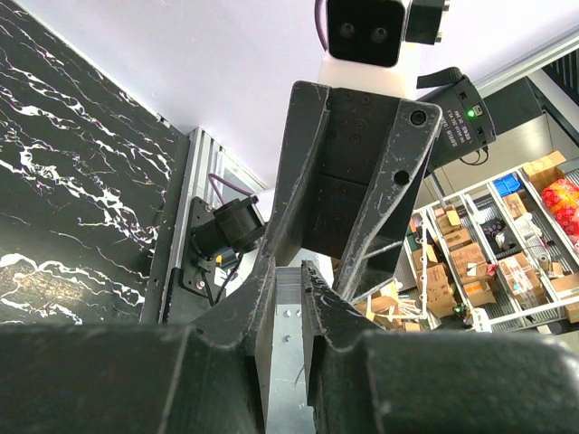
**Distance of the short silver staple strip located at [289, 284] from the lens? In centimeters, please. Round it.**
15 cm

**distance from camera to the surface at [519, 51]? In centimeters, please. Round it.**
76 cm

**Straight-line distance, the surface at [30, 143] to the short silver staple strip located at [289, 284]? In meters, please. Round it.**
0.48 m

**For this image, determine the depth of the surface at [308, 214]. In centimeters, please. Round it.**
21 cm

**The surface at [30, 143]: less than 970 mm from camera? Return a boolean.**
true

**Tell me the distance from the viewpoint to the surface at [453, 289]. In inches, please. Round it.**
159 in

